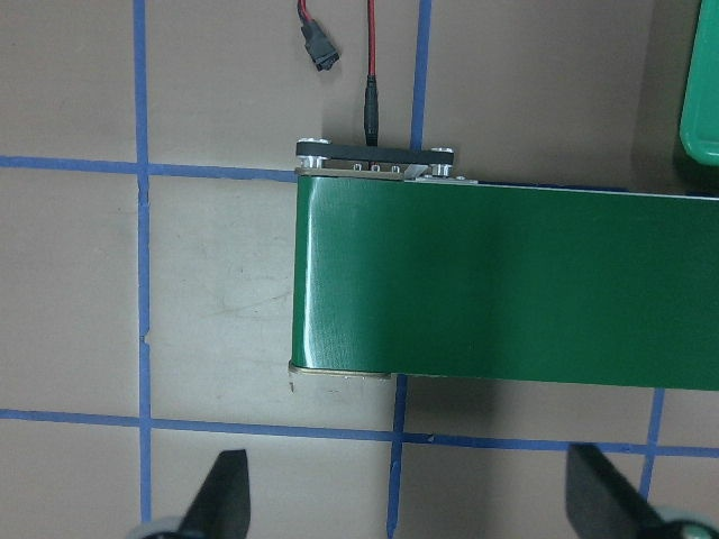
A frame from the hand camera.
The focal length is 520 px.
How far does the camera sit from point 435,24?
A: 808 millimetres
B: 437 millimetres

B

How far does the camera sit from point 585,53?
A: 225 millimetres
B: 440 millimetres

B

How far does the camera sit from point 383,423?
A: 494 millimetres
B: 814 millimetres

A

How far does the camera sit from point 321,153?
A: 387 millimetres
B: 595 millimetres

A

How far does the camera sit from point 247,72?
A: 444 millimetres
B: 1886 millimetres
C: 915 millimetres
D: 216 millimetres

A

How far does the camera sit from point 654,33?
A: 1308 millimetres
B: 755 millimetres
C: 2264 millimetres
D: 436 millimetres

D

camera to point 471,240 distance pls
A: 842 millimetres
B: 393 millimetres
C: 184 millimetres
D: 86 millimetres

B

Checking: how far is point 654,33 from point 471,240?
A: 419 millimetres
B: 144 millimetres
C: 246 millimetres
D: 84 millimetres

C

